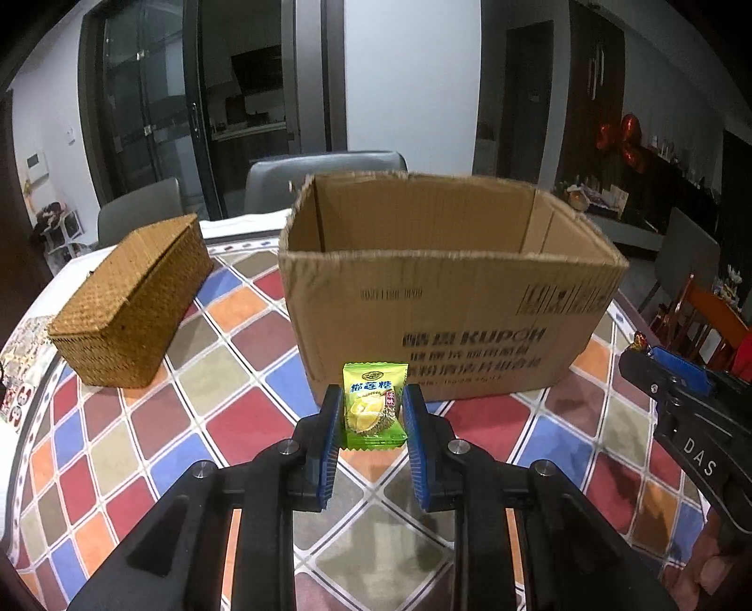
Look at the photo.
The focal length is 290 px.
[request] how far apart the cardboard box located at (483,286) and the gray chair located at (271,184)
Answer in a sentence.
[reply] The estimated distance from the gray chair located at (271,184) to the cardboard box located at (483,286) is 57.7 centimetres.
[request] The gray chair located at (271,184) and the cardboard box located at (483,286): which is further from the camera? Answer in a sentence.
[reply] Between the cardboard box located at (483,286) and the gray chair located at (271,184), the one that lies farther from the camera is the gray chair.
